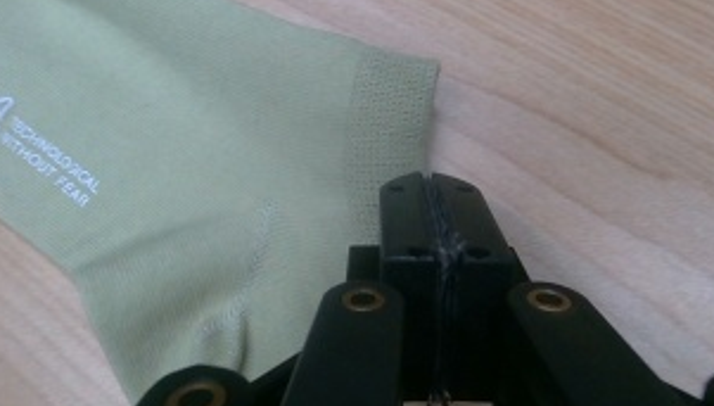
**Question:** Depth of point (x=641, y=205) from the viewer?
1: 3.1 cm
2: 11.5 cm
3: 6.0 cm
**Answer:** 2

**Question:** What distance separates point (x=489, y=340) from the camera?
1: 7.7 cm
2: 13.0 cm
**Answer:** 1

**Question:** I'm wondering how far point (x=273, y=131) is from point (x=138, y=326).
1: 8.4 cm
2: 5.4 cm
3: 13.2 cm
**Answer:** 2

